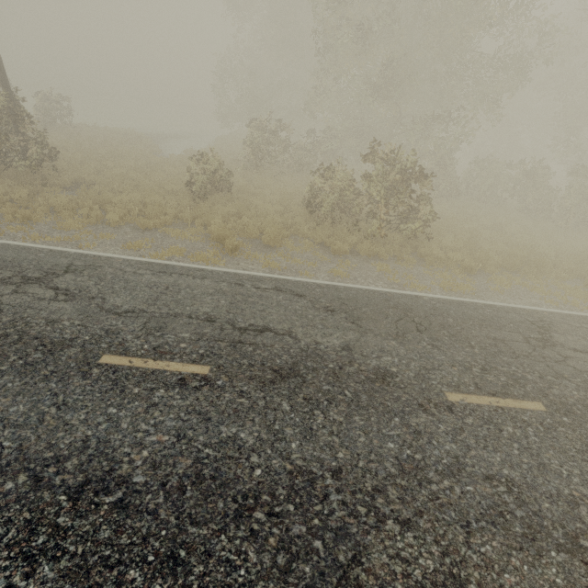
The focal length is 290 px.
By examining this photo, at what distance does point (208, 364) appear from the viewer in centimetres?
499

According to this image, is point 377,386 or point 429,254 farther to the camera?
point 429,254

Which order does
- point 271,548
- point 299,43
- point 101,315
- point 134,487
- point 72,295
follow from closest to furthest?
point 271,548, point 134,487, point 101,315, point 72,295, point 299,43

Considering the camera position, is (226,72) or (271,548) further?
(226,72)

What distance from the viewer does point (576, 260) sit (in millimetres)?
11562

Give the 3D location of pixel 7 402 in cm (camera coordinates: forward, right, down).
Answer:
(400, -390, 148)

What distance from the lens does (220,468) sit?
367cm

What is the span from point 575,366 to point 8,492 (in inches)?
378

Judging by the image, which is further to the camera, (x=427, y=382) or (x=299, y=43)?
(x=299, y=43)

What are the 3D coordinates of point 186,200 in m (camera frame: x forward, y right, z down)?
(11.76, -4.32, -3.73)

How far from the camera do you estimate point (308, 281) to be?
800 cm

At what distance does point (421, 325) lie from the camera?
681cm

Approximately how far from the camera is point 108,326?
215 inches

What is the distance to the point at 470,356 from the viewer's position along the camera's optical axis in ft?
19.9

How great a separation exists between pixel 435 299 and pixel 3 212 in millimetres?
13608

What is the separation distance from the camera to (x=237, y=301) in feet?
21.9

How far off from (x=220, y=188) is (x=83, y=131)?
18.2 meters

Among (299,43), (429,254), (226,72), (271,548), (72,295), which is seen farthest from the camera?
(226,72)

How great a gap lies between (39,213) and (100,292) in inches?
233

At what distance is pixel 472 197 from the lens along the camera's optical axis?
745 inches

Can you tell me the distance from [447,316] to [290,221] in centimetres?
719

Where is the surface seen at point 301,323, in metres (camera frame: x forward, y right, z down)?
(6.27, 0.17, 0.64)

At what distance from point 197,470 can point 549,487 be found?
4700 millimetres
